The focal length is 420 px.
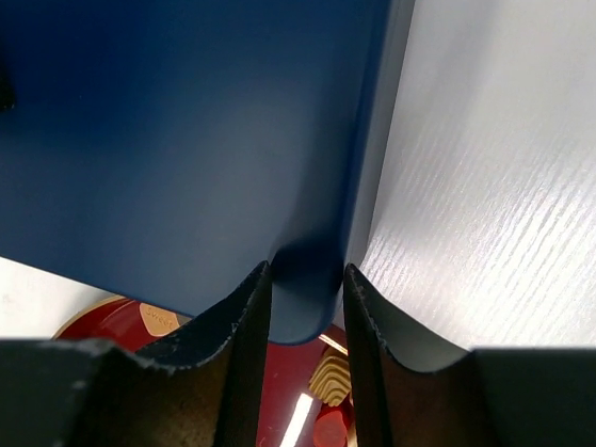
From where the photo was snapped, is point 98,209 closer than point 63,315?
Yes

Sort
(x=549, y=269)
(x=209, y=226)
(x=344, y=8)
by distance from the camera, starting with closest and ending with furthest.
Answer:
(x=344, y=8) < (x=209, y=226) < (x=549, y=269)

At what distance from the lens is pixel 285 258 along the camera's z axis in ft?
0.48

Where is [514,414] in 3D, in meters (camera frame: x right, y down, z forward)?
(0.016, 0.014, 0.030)

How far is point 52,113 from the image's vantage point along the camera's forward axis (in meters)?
0.17

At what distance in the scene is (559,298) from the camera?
181mm

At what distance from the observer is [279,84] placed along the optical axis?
5.20 inches

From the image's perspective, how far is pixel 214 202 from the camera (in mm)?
151

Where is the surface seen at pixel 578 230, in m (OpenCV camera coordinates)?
(0.119, 0.003, 0.171)

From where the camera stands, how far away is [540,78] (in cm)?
16.1

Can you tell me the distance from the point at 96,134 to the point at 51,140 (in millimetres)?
23

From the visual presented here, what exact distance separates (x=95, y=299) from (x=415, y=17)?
24.8 centimetres

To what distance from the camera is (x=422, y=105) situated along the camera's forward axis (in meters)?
0.18

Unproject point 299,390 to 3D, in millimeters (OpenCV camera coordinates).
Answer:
(1, 96, 238)

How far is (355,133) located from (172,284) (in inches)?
3.71

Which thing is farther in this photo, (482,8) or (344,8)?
(482,8)

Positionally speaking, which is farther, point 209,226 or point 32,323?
point 32,323

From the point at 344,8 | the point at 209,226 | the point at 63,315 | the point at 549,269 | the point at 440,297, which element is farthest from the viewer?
the point at 63,315

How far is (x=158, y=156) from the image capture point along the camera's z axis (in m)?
0.15

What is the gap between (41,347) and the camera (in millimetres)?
35

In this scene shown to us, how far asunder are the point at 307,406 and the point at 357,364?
0.554 ft

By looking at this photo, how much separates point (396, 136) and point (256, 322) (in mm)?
121

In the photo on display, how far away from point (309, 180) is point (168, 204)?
0.06 m
